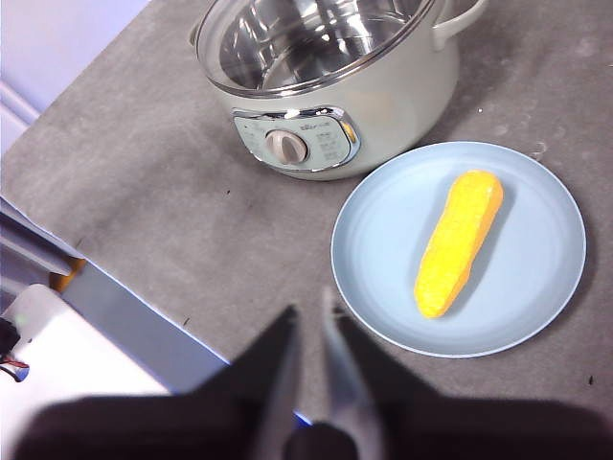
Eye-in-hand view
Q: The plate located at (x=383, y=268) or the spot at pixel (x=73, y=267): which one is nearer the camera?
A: The plate located at (x=383, y=268).
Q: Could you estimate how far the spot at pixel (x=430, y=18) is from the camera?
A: 0.346 m.
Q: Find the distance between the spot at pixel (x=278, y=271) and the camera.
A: 0.428 m.
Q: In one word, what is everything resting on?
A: Tabletop
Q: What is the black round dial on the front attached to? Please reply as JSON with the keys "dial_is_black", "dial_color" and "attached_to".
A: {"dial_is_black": false, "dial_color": "pinkish beige", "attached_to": "control panel"}
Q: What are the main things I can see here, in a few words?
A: Electric cooking pot, light blue plate, long yellow object
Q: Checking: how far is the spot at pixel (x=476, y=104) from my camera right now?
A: 0.451 m.
